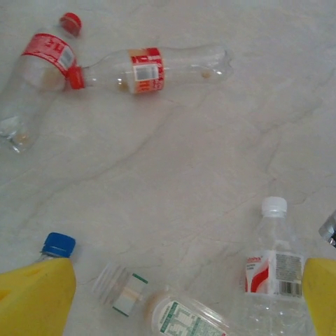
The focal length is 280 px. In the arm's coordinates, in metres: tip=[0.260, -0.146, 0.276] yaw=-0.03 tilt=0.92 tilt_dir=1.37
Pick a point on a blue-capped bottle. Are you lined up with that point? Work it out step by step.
Blue-capped bottle: at (58, 245)
Going straight down, the gripper lands at: (141, 291)
Offset right in the image ≈ -0.089 m
Offset up in the image ≈ 0.044 m
Image right, in the arm's axes = (cos(yaw), sin(yaw)) = (cos(-0.03), sin(-0.03)) = (1.000, -0.030)
Image up, in the arm's axes = (-sin(yaw), cos(yaw)) = (0.030, 1.000)
Move = offset right × image right + offset up × image up = -0.089 × (1.000, -0.030) + 0.044 × (0.030, 1.000) = (-0.088, 0.047) m
Goal = tip + move = (0.260, -0.146) + (-0.088, 0.047) = (0.172, -0.099) m
Length of the move = √((-0.088)² + 0.047²) = 0.100 m
Lined up (within 0.02 m)? 0.100 ≥ 0.02, so no
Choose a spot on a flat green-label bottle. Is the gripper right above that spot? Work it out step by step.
Flat green-label bottle: at (170, 315)
Going straight down, the gripper lands at: (141, 291)
Offset right in the image ≈ 0.027 m
Offset up in the image ≈ -0.022 m
Image right, in the arm's axes = (cos(yaw), sin(yaw)) = (cos(-0.03), sin(-0.03)) = (1.000, -0.030)
Image up, in the arm's axes = (-sin(yaw), cos(yaw)) = (0.030, 1.000)
Move = offset right × image right + offset up × image up = 0.027 × (1.000, -0.030) + (-0.022) × (0.030, 1.000) = (0.026, -0.023) m
Goal = tip + move = (0.260, -0.146) + (0.026, -0.023) = (0.286, -0.169) m
Length of the move = √(0.026² + (-0.023)²) = 0.035 m
Lined up (within 0.02 m)? 0.035 ≥ 0.02, so no
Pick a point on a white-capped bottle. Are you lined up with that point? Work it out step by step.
White-capped bottle: at (274, 266)
Going straight down, the gripper lands at: (141, 291)
Offset right in the image ≈ 0.142 m
Offset up in the image ≈ 0.024 m
Image right, in the arm's axes = (cos(yaw), sin(yaw)) = (cos(-0.03), sin(-0.03)) = (1.000, -0.030)
Image up, in the arm's axes = (-sin(yaw), cos(yaw)) = (0.030, 1.000)
Move = offset right × image right + offset up × image up = 0.142 × (1.000, -0.030) + 0.024 × (0.030, 1.000) = (0.143, 0.020) m
Goal = tip + move = (0.260, -0.146) + (0.143, 0.020) = (0.403, -0.126) m
Length of the move = √(0.143² + 0.020²) = 0.144 m
Lined up (within 0.02 m)? 0.144 ≥ 0.02, so no
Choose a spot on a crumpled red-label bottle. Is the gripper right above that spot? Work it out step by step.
Crumpled red-label bottle: at (26, 78)
Going straight down, the gripper lands at: (141, 291)
Offset right in the image ≈ -0.160 m
Offset up in the image ≈ 0.242 m
Image right, in the arm's axes = (cos(yaw), sin(yaw)) = (cos(-0.03), sin(-0.03)) = (1.000, -0.030)
Image up, in the arm's axes = (-sin(yaw), cos(yaw)) = (0.030, 1.000)
Move = offset right × image right + offset up × image up = -0.160 × (1.000, -0.030) + 0.242 × (0.030, 1.000) = (-0.153, 0.247) m
Goal = tip + move = (0.260, -0.146) + (-0.153, 0.247) = (0.107, 0.101) m
Length of the move = √((-0.153)² + 0.247²) = 0.291 m
Lined up (within 0.02 m)? 0.291 ≥ 0.02, so no
